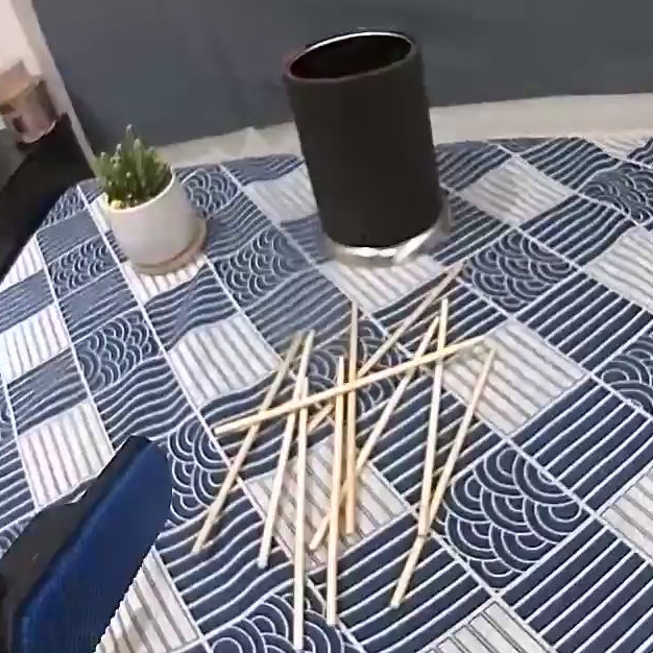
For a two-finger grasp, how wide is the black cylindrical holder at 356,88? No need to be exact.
approximately 10 cm
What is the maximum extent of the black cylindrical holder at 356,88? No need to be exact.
approximately 19 cm
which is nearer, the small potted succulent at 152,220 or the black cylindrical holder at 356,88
the black cylindrical holder
